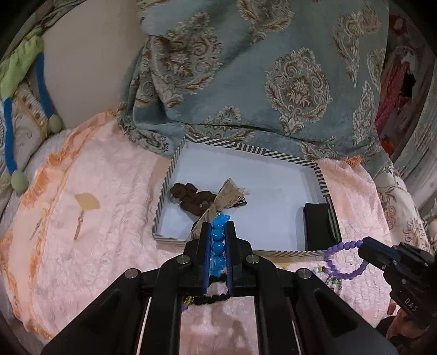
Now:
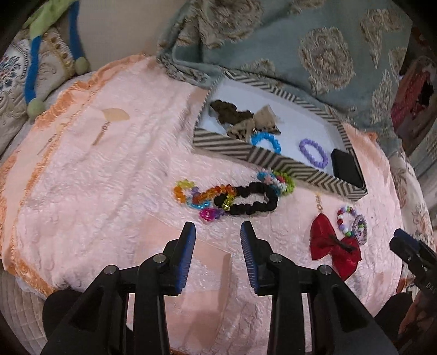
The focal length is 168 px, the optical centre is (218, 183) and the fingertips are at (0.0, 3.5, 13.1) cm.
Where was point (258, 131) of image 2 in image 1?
[222, 211]
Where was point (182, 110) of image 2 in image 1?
[143, 199]
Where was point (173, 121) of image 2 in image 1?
[136, 216]
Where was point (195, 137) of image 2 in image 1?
[156, 238]
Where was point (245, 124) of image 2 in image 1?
[206, 217]
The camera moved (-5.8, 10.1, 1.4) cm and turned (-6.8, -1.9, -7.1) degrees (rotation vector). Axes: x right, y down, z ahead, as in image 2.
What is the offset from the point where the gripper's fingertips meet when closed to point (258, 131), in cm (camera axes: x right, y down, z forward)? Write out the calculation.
In image 1: (222, 211)
Lens distortion: small
Without the rotation = (222, 211) rotated by (6.8, 1.9, 7.1) degrees = (225, 191)
Shift in y = 191 - 131 = 60 px
Pixels from centre = 191 - 183 = 8 px
Depth = (focal length * move down - pixels from centre * move ahead) / shift = (168 * 10.1 - 8 * 1.4) / 60 = (1696.8 - 11.2) / 60 = 1685.6 / 60 = 28.1 cm
Right of the camera: about 7.0 cm
Down from the camera: about -9.2 cm
Offset = (right, down, depth) - fingertips = (7.0, -9.2, 28.1) - (0.0, 3.5, 13.1) = (7.0, -12.7, 15.0) cm
Is that point where the fingertips would close? no
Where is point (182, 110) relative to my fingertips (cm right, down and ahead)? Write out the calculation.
In image 1: (143, 199)
Lens distortion: too large to triangulate
Estimated depth: about 25.2 cm
Right of the camera: about -6.0 cm
Down from the camera: about -11.8 cm
Offset = (right, down, depth) - fingertips = (-6.0, -11.8, 25.2) - (0.0, 3.5, 13.1) = (-6.0, -15.3, 12.1) cm
Is that point where the fingertips would close? no
